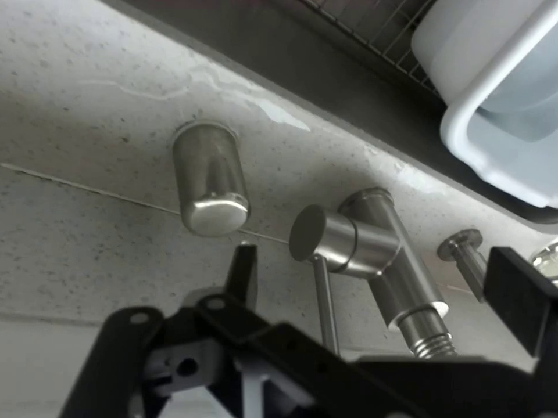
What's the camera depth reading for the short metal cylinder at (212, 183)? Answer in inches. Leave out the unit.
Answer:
9.9
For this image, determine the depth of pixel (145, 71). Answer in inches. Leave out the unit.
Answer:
9.8
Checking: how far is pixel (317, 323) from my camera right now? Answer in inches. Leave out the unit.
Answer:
14.0
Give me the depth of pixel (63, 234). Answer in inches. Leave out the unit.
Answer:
10.5
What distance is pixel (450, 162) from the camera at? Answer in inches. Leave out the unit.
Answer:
17.7
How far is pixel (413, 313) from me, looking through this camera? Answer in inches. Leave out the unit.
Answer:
12.0
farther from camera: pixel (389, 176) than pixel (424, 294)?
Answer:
Yes.
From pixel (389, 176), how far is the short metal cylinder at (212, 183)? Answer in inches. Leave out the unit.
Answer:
7.1
